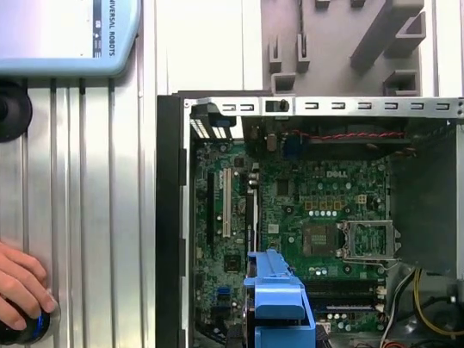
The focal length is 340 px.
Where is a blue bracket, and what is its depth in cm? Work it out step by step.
Position in the image: (285, 345)
Endpoints: (254, 330), (314, 324)
Size in the image = √((314 − 254)² + (330 − 324)²) = 60 px
Real size ≈ 2.2 cm
Depth = focal length × real size / size in the image = 340 × 2.2 / 60 = 12.5 cm
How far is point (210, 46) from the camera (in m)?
0.462
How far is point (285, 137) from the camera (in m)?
0.408
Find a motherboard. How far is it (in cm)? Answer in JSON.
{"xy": [319, 212], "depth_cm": 43.4}
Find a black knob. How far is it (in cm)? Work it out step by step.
Position in the image: (4, 102)
Endpoints: (5, 81), (5, 141)
Size in the image = 141 − 81 = 60 px
Real size ≈ 8.1 cm
Depth = focal length × real size / size in the image = 340 × 8.1 / 60 = 45.9 cm
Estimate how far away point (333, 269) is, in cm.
43.4
